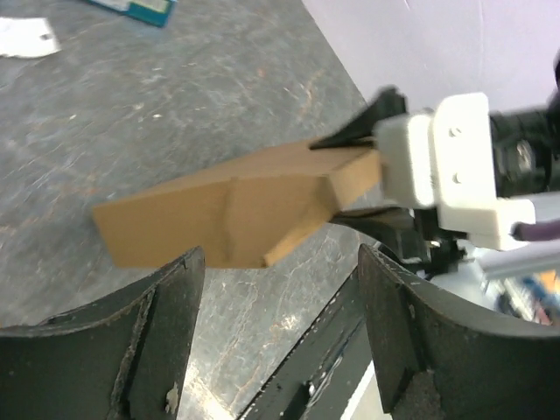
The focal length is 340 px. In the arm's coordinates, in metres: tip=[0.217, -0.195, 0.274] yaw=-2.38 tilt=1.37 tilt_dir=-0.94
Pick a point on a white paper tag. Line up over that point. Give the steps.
White paper tag: pixel (26, 38)
Going straight down, the gripper lands at: (136, 328)
Gap right in the picture ≈ -0.172 m
Gap up in the picture ≈ 0.284 m
Picture right, in the arm's axes = (cos(yaw), sin(yaw)) = (cos(-2.38), sin(-2.38)) = (-0.724, -0.690)
Picture up, in the arm's axes = (-sin(yaw), cos(yaw)) = (0.690, -0.724)
Move = gap right × picture right + gap up × picture up = -0.172 × (-0.724, -0.690) + 0.284 × (0.690, -0.724) = (0.320, -0.087) m
Target = tip + move = (0.217, -0.195) + (0.320, -0.087) = (0.537, -0.282) m
Distance to move = √(0.320² + (-0.087)²) = 0.332 m
Lined up already (within 0.02 m)? 0.332 ≥ 0.02, so no
